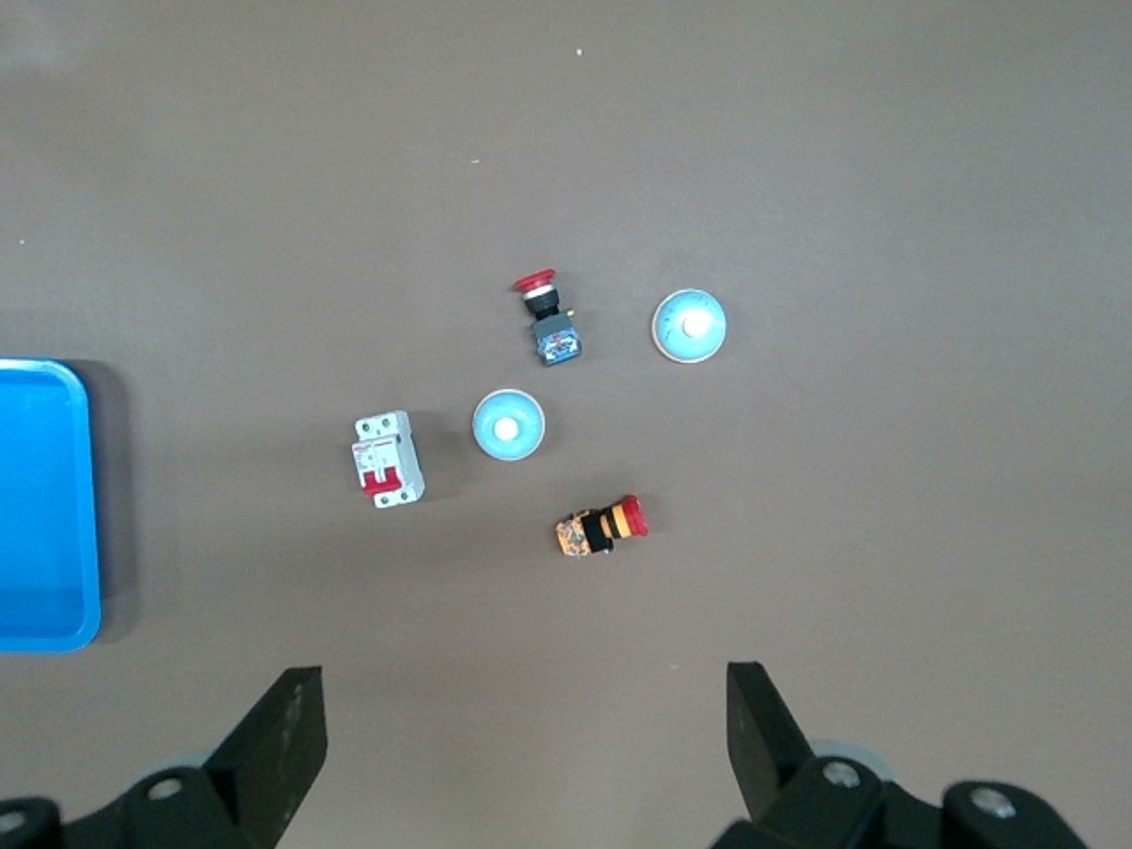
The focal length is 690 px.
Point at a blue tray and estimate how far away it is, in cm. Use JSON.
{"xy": [48, 540], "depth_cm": 62.4}
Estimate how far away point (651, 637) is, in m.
0.64
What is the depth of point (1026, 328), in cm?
61.0
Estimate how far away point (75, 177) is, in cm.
59.0
